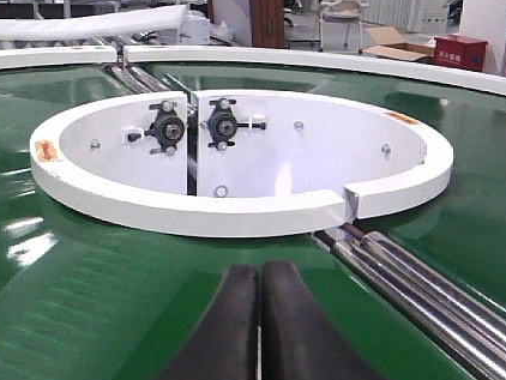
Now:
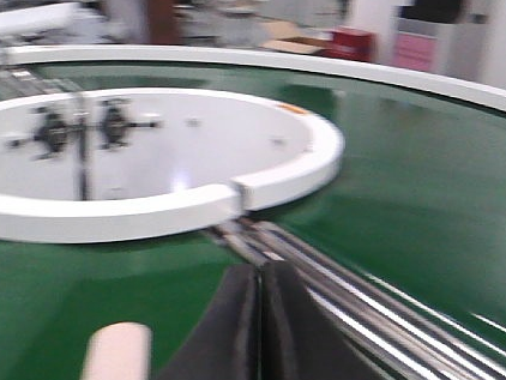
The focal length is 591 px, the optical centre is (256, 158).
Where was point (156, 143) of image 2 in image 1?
[263, 144]
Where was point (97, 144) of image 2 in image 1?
[206, 142]
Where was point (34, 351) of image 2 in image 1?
[152, 334]
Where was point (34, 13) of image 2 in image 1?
[148, 14]
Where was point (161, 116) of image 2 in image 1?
[268, 118]
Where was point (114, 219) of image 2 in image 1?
[225, 216]
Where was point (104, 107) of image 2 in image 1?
[214, 106]
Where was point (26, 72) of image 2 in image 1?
[141, 70]
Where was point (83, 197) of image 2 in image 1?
[193, 192]
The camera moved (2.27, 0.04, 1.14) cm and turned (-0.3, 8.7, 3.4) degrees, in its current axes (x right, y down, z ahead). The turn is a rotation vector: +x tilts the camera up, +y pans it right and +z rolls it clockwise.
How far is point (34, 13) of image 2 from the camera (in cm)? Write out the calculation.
Same point in image 1: (148, 14)
Lens distortion: small
Corrected for the turn = (148, 14) rotated by (0.3, -8.7, -3.4) degrees = (43, 14)
Shift in x = 43 - 34 = 9 px, too small to triangulate
Estimated depth ≈ 197.1 cm
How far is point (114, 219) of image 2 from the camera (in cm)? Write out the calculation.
Same point in image 1: (225, 216)
Lens distortion: small
Corrected for the turn = (225, 216) rotated by (0.3, -8.7, -3.4) degrees = (137, 218)
Shift in x = 137 - 114 = 23 px
Pixels from centre = 137 - 256 = -119 px
Depth = (focal length · move right - pixels from centre · move ahead) / shift = (591 · 2.27 - (-119) · 1.14) / 23 = (1341.57 - (-135.66)) / 23 = 1477.23 / 23 = 64.2 cm
